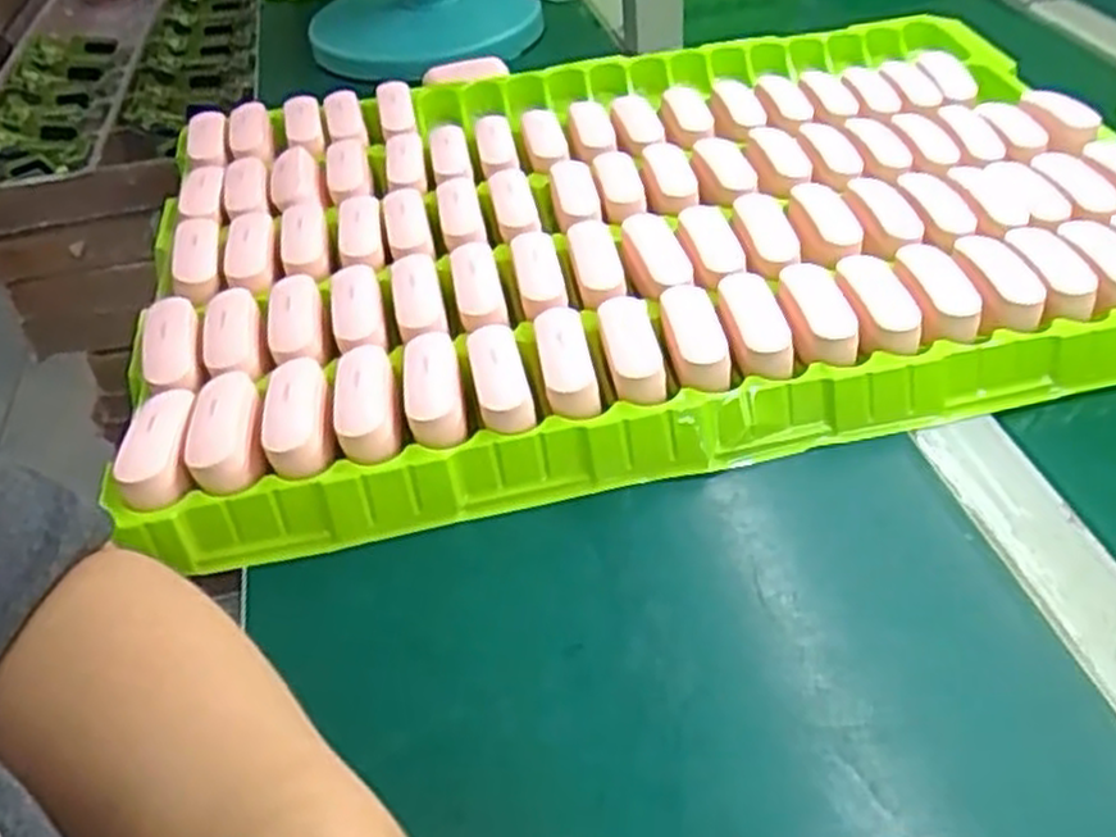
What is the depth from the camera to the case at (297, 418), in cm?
42.8
